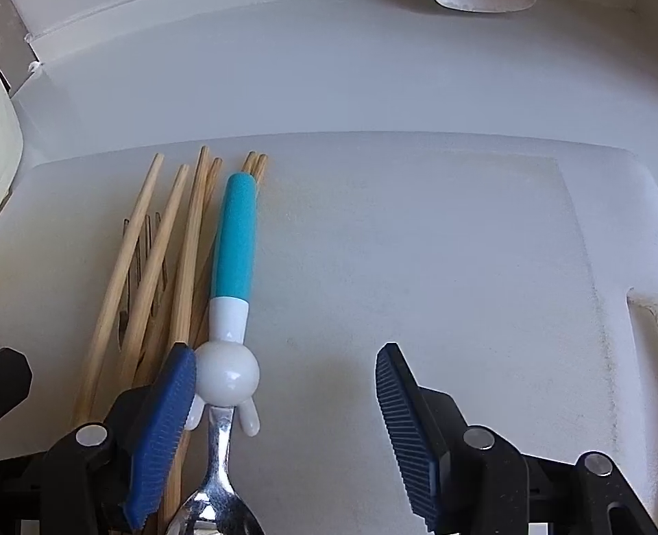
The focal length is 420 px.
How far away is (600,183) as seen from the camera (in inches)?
6.78

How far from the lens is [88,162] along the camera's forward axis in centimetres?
23.4

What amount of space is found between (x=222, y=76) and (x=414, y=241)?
8.11 inches

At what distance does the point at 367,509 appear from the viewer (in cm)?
11.3

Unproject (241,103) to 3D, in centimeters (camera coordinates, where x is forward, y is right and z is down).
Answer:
(25.3, -5.5, -10.5)

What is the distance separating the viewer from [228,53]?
0.304 m

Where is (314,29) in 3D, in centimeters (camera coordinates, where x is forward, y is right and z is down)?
(30.8, -0.8, -19.5)

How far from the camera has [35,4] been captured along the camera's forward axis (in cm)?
35.2

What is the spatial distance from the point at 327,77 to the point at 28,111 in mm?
318

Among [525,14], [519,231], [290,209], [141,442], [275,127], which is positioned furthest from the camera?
[525,14]

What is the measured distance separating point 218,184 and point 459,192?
113mm

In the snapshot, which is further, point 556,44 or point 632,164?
point 556,44

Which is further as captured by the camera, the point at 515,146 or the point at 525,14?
the point at 525,14

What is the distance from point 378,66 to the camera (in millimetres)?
260

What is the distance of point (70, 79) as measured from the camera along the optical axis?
0.349 m

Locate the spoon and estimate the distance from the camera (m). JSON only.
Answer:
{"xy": [231, 258], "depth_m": 0.145}

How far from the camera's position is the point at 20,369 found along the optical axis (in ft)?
0.354

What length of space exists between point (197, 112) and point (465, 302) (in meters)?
0.208
